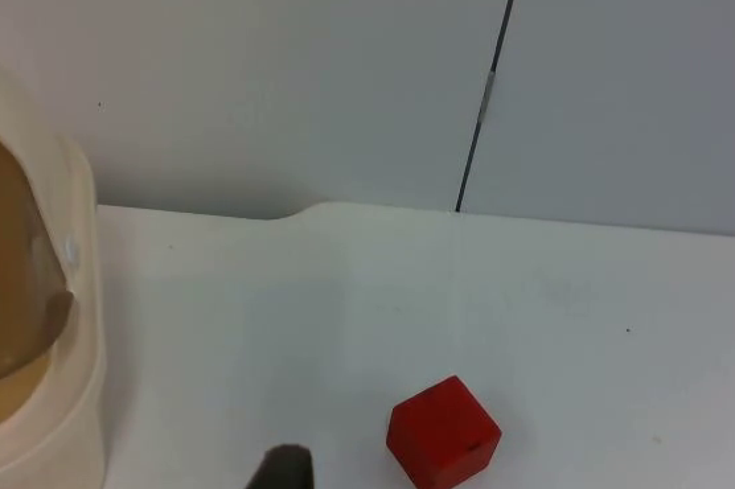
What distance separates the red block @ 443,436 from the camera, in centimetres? It's 49.9 cm away.
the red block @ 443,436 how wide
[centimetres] Roughly 6.8 cm.
